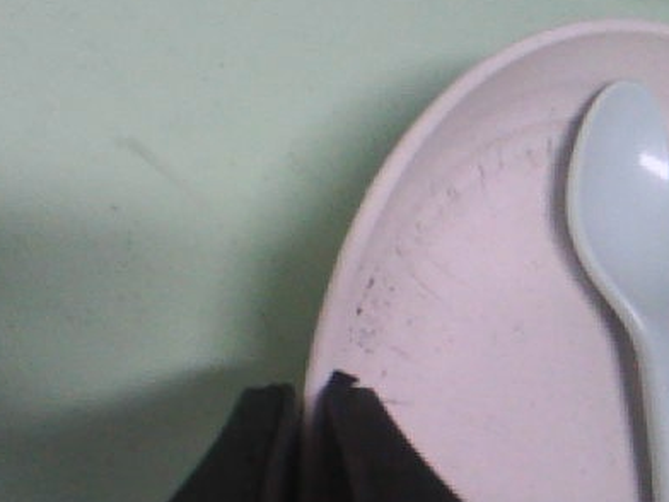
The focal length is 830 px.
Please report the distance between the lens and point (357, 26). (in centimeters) 19 centimeters
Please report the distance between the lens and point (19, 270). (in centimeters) 13 centimeters
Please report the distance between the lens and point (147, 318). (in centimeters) 14 centimeters
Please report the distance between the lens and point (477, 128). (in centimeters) 17 centimeters
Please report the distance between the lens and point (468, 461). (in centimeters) 16 centimeters
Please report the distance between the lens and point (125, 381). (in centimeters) 13 centimeters
